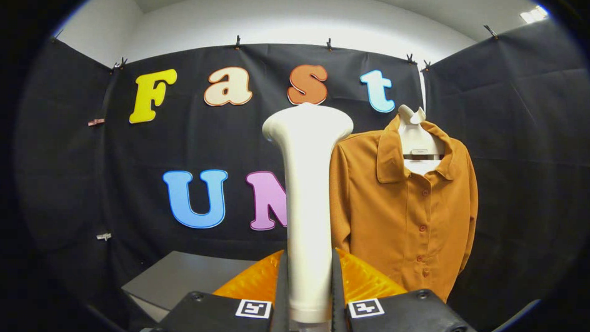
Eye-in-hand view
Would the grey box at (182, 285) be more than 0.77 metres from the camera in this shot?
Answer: No
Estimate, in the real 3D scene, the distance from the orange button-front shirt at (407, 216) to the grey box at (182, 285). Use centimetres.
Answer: About 58.4 centimetres
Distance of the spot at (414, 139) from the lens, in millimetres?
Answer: About 418 millimetres
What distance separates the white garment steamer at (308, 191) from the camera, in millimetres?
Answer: About 138 millimetres
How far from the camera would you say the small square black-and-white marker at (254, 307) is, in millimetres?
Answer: About 62 millimetres
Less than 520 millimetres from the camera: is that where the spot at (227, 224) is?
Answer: No
